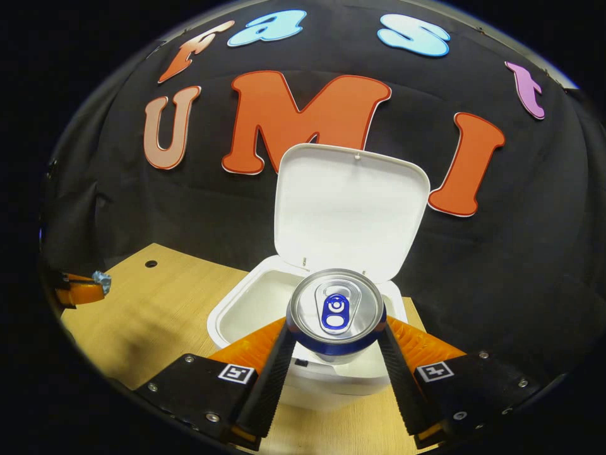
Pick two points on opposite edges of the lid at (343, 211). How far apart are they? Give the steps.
Physical span ≈ 18.9 cm
Endpoints: (276, 199), (419, 225)
Span in the image = √((419 − 276)² + (225 − 199)²) = 145 px
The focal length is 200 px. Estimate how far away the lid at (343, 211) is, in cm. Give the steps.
Depth = focal length × physical span / span in the image = 200 × 18.9 / 145 = 26.1 cm
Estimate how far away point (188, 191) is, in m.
0.487
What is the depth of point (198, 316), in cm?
36.8
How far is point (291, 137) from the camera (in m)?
0.379
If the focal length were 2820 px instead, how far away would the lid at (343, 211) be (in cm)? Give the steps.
Depth = focal length × physical span / span in the image = 2820 × 18.9 / 145 = 367.6 cm
